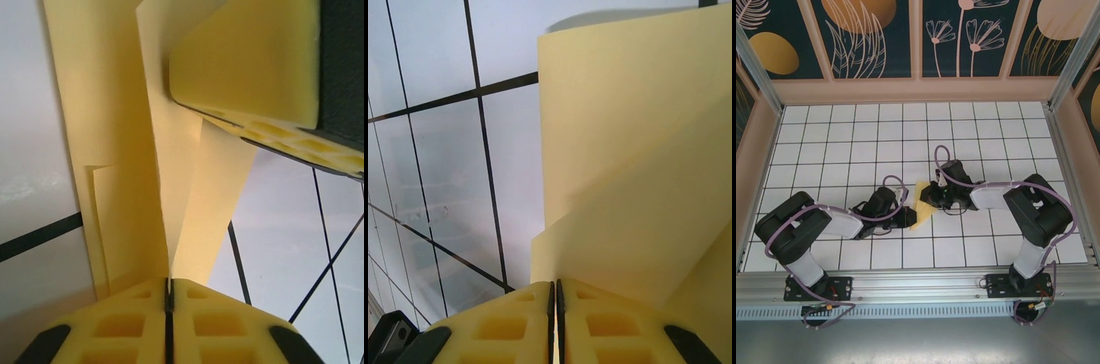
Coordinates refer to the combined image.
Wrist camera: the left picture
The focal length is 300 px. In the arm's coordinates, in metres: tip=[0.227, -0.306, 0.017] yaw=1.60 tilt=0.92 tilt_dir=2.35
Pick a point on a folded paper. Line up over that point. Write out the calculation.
Folded paper: pixel (125, 151)
Spot straight below the gripper: (151, 288)
Gap right in the image ≈ -0.015 m
Gap up in the image ≈ 0.043 m
Image right, in the arm's axes = (cos(yaw), sin(yaw)) = (cos(1.60), sin(1.60)) = (-0.029, 1.000)
Image up, in the arm's axes = (-sin(yaw), cos(yaw)) = (-1.000, -0.029)
Move = gap right · image right + gap up · image up = -0.015 · (-0.029, 1.000) + 0.043 · (-1.000, -0.029) = (-0.043, -0.016) m
Goal = tip + move = (0.227, -0.306) + (-0.043, -0.016) = (0.184, -0.322) m
Length of the move = √((-0.043)² + (-0.016)²) = 0.046 m
Lined up before moving (within 0.02 m)? 0.046 ≥ 0.02, so no
